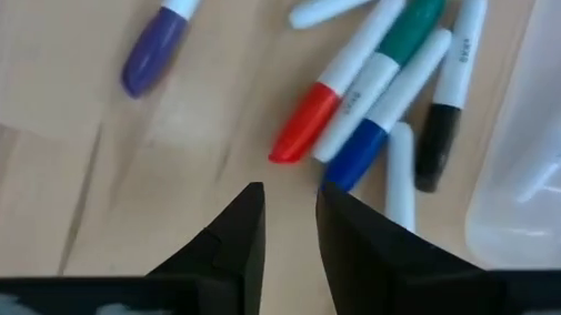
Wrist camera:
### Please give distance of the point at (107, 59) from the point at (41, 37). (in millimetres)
Roughly 29 millimetres in a straight line.

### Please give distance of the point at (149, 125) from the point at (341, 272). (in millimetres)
Roughly 103 millimetres in a straight line.

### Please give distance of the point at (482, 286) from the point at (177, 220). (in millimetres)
Roughly 134 millimetres in a straight line.

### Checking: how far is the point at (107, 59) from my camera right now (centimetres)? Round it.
About 15 centimetres from the camera.

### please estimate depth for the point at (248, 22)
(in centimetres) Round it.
15 centimetres or so.

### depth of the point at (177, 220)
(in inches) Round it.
Its depth is about 6 inches.

